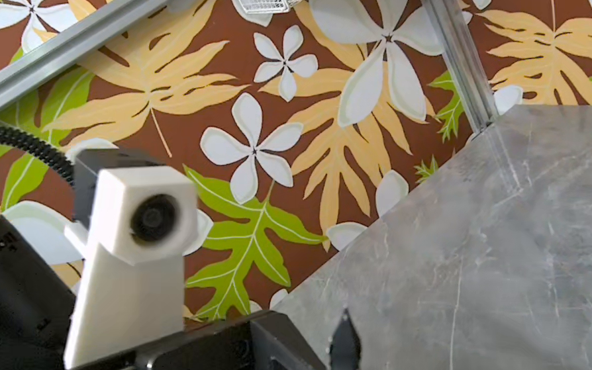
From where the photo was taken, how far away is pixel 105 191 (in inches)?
6.55

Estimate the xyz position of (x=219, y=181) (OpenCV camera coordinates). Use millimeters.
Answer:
(-107, -2, 660)

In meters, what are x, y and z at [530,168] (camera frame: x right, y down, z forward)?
(0.300, -0.018, 0.551)

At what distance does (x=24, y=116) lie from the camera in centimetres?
57.2

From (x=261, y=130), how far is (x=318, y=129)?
9.1cm

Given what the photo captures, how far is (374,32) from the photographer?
707mm

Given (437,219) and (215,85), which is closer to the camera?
(437,219)

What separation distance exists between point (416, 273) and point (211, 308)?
0.326m

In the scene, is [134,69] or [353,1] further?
[353,1]

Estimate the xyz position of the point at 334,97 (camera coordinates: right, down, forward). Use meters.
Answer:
(0.063, -0.123, 0.701)

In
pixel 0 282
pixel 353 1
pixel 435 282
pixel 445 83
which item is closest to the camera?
pixel 0 282

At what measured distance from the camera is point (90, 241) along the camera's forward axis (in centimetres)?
17.4

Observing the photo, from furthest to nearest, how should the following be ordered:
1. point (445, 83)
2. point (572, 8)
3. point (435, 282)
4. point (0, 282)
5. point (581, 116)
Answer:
1. point (445, 83)
2. point (581, 116)
3. point (572, 8)
4. point (435, 282)
5. point (0, 282)

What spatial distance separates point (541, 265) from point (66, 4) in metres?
0.597

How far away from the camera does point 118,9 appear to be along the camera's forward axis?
1.837 feet

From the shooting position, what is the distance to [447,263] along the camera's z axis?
495mm

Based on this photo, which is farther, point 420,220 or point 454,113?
point 454,113

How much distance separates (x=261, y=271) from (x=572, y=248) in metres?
0.439

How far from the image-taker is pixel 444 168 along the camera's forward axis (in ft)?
2.233

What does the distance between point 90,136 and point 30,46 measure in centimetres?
11.1

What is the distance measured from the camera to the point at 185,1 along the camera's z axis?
61.3 cm

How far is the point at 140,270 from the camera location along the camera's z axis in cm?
18.6

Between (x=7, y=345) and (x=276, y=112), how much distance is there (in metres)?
0.499
